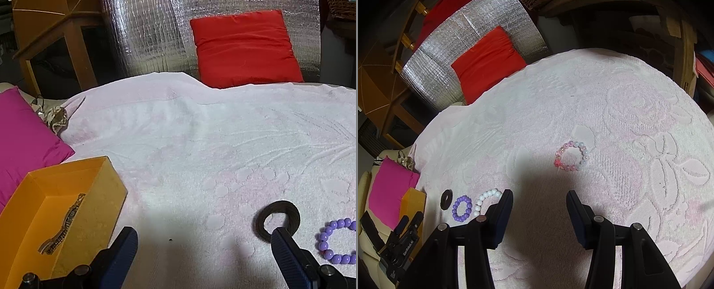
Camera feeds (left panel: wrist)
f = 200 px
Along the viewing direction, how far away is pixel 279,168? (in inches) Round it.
9 inches

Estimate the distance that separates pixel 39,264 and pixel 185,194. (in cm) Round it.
22 centimeters

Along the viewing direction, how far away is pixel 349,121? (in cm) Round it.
28 centimeters

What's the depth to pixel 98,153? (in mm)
410 millimeters

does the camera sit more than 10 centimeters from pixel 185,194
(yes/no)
yes

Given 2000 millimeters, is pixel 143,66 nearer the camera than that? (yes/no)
yes

